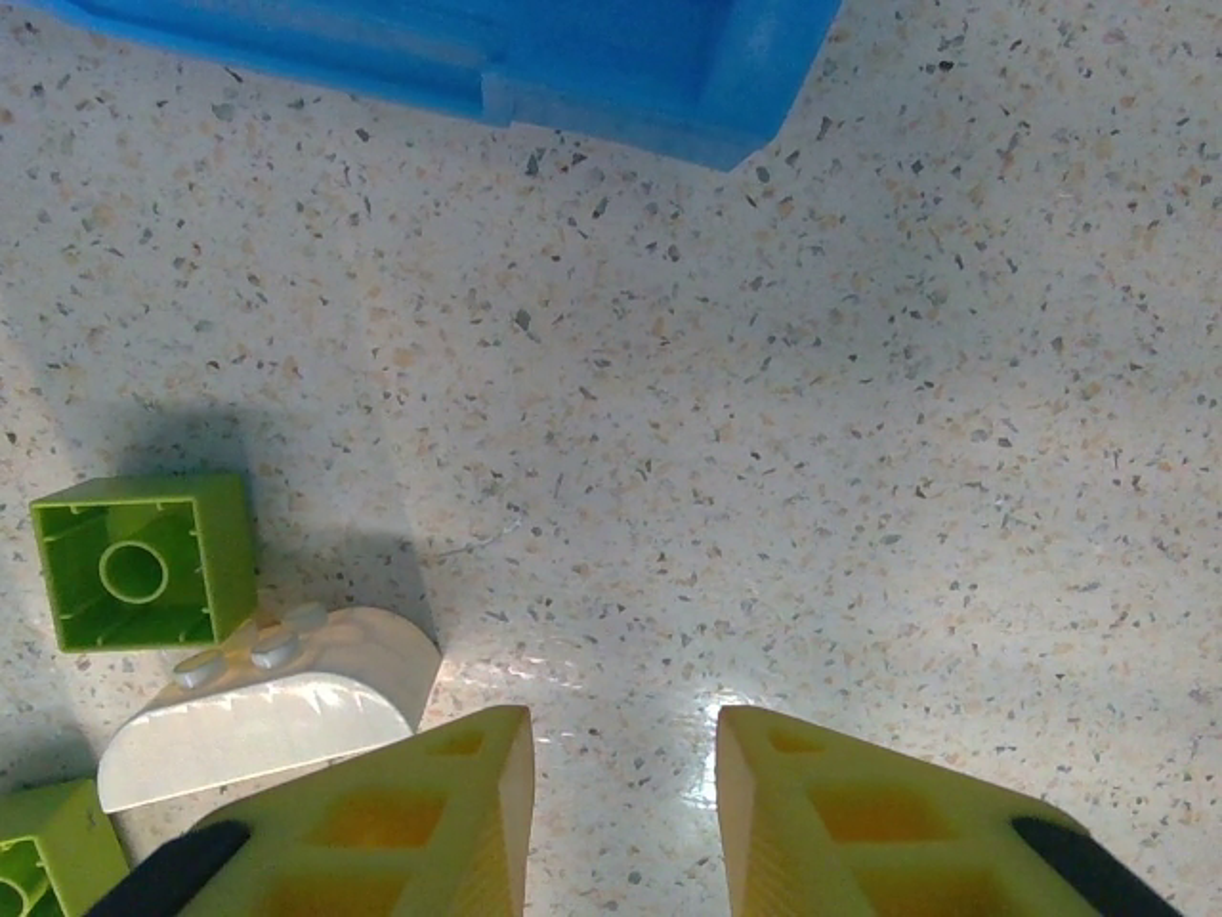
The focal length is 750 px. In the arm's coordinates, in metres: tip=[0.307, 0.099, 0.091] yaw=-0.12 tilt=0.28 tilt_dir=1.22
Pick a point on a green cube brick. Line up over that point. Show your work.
Green cube brick: at (146, 554)
Where the gripper would land: (599, 552)
Offset right in the picture: about -0.094 m
Offset up in the picture: about 0.006 m
Picture right, in the arm's axes = (cos(yaw), sin(yaw)) = (cos(-0.12), sin(-0.12)) = (0.993, -0.120)
Picture up, in the arm's axes = (-sin(yaw), cos(yaw)) = (0.120, 0.993)
Move = offset right * picture right + offset up * picture up = -0.094 * (0.993, -0.120) + 0.006 * (0.120, 0.993) = (-0.093, 0.017) m
Target = tip + move = (0.307, 0.099) + (-0.093, 0.017) = (0.214, 0.116) m
Length of the move = sqrt((-0.093)^2 + 0.017^2) = 0.095 m
Lined up to begin with (within 0.02 m)? 0.095 >= 0.02, so no
